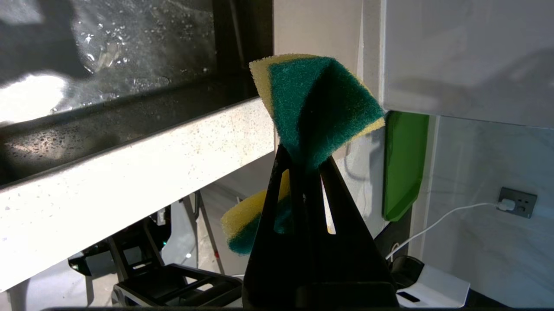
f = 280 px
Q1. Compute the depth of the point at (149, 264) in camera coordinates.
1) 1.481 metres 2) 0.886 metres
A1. 2)

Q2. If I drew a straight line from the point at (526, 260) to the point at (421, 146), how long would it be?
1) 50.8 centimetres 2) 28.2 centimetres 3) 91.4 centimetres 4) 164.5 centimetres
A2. 1)

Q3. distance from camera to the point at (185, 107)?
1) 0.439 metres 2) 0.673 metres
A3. 1)

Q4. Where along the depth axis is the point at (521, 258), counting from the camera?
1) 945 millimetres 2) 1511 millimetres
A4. 1)

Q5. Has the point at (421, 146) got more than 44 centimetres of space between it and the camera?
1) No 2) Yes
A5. 2)

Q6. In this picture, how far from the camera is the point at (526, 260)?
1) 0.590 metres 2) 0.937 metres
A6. 2)

